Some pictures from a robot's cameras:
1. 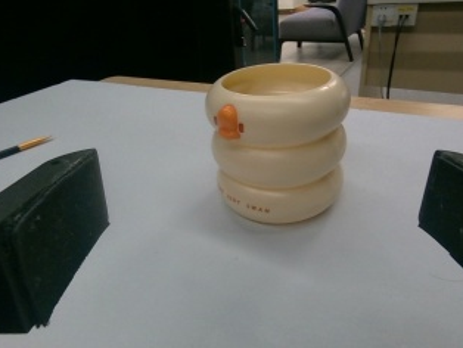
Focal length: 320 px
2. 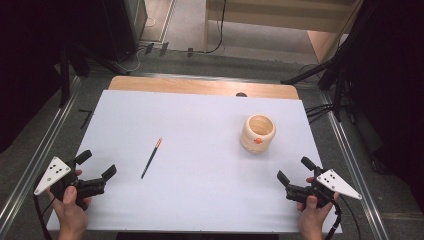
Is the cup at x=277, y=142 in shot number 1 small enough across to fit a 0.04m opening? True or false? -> false
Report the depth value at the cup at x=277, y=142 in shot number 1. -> 0.20m
